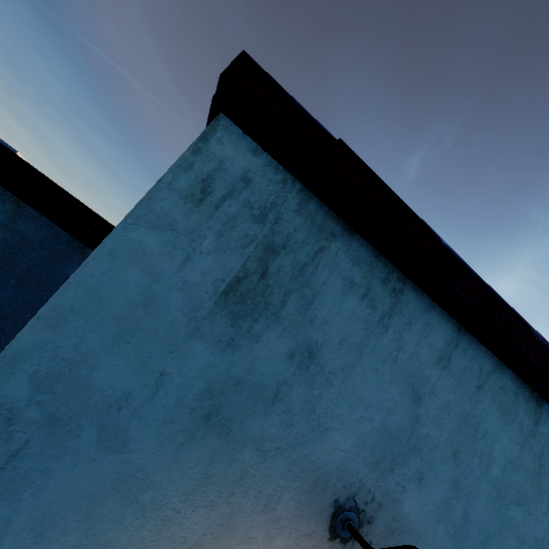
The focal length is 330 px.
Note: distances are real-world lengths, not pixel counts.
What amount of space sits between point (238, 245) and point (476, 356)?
4.96 feet

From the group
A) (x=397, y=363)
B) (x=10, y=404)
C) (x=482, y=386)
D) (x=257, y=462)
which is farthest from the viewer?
(x=482, y=386)

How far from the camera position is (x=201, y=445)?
135 cm

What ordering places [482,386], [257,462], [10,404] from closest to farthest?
1. [10,404]
2. [257,462]
3. [482,386]

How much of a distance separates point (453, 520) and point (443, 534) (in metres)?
0.08

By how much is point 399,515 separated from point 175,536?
1084 millimetres

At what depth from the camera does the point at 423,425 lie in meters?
1.71

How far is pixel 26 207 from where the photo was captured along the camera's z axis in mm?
2646

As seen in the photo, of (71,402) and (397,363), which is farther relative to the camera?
(397,363)

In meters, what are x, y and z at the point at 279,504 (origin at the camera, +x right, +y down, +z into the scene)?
(0.02, 1.02, 1.43)

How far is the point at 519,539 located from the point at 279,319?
1.94 meters

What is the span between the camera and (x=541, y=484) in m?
1.93

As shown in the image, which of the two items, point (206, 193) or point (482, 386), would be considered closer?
point (206, 193)

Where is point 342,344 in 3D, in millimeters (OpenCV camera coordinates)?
(336, 346, 1610)

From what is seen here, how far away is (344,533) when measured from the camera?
4.88 ft

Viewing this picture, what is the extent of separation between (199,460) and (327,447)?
1.95 ft

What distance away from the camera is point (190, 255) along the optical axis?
4.69 feet

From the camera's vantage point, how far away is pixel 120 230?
1352 millimetres

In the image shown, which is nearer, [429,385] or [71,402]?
[71,402]

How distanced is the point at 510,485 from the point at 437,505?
1.76ft

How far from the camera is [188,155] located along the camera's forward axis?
4.84ft

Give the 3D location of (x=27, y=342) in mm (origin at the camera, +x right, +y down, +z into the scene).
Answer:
(-905, 249, 1209)

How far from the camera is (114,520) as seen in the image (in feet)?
4.02
